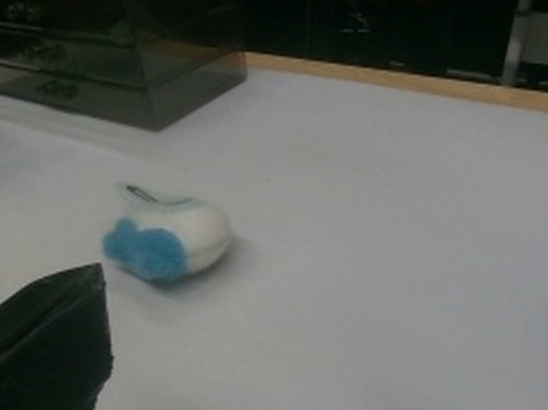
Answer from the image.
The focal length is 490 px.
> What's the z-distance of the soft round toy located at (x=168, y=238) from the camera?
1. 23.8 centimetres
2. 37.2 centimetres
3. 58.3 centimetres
1
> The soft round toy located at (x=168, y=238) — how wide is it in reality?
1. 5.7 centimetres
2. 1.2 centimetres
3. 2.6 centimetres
1
